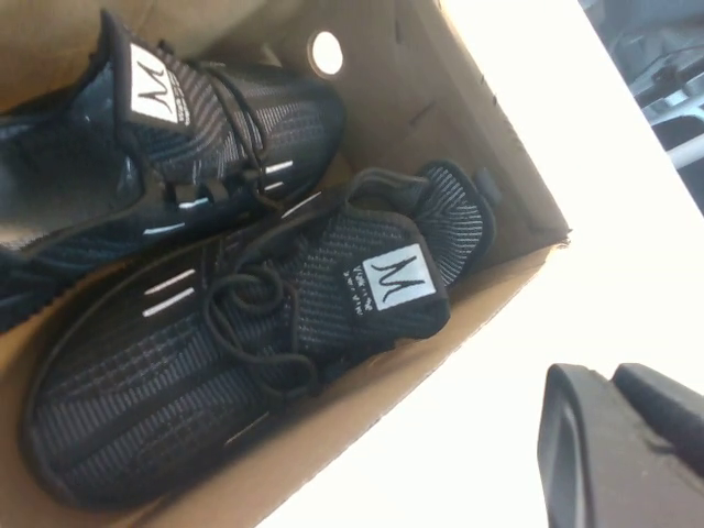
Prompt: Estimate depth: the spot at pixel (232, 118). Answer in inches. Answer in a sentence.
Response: The distance from the camera to the spot at pixel (232, 118) is 12.8 inches.

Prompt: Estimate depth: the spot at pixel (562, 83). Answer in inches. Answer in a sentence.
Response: The distance from the camera to the spot at pixel (562, 83) is 26.5 inches.

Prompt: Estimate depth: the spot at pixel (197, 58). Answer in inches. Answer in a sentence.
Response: The distance from the camera to the spot at pixel (197, 58) is 14.5 inches.

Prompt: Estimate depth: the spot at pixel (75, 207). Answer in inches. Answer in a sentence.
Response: The distance from the camera to the spot at pixel (75, 207) is 10.2 inches.

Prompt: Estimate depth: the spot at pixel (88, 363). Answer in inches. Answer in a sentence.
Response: The distance from the camera to the spot at pixel (88, 363) is 11.3 inches.

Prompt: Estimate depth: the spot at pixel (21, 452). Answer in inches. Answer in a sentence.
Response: The distance from the camera to the spot at pixel (21, 452) is 11.3 inches.

